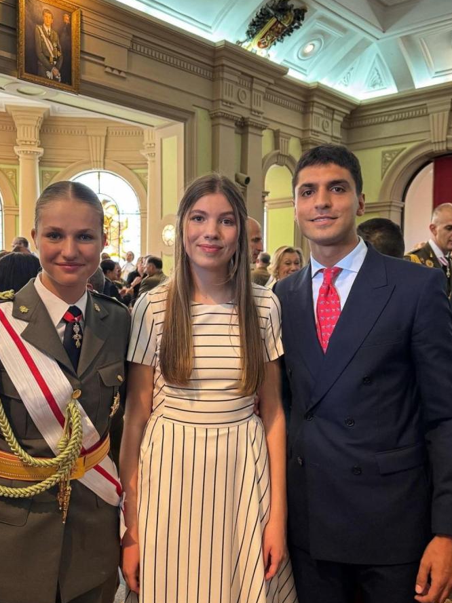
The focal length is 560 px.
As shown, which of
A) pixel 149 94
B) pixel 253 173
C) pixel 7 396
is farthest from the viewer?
pixel 253 173

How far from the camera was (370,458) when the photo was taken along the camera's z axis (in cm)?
141

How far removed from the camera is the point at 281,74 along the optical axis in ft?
30.9

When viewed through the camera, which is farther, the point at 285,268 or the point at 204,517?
the point at 285,268

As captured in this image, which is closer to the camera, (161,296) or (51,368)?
(51,368)

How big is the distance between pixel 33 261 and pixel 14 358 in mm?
1052

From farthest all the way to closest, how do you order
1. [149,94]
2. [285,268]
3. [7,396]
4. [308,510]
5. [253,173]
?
[253,173] > [149,94] > [285,268] > [308,510] > [7,396]

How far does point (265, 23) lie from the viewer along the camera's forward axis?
28.0ft

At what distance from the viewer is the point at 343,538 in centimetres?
142

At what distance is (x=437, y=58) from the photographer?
33.9ft

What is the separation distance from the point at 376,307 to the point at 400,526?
563mm

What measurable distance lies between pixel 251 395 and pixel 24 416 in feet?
1.91

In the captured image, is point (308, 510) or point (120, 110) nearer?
point (308, 510)

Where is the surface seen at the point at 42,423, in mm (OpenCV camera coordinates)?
(-425, 283, 1262)

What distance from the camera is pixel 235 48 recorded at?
8.44 metres

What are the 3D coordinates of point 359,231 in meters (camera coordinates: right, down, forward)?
(0.64, -0.33, 2.73)

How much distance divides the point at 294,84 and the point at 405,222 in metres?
3.59

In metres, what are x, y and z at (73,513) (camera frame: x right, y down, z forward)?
(-0.37, 0.51, 1.31)

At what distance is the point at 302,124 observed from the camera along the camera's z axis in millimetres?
10445

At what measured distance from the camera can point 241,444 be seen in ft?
4.78

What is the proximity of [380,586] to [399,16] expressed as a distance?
1032cm

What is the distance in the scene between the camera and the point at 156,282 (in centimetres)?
502

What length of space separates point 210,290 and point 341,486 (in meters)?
0.63
